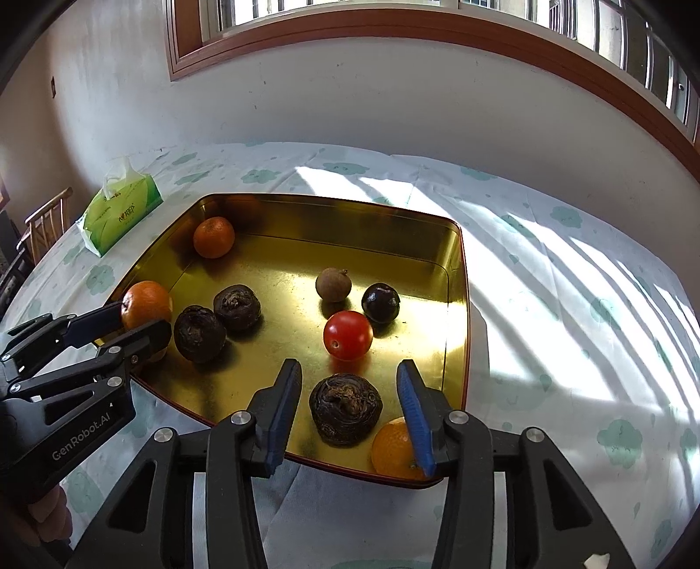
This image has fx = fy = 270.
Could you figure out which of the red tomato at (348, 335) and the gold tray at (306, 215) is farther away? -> Farther: the gold tray
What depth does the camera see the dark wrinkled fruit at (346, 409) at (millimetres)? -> The depth is 125 millimetres.
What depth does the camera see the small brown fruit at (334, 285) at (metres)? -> It's about 0.187 metres away.
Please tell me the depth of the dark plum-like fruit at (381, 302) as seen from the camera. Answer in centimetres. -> Around 17.6 centimetres.
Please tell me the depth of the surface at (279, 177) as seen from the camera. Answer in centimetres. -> Around 34.3 centimetres.
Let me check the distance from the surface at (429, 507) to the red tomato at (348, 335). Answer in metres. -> Straight line: 0.112 metres.
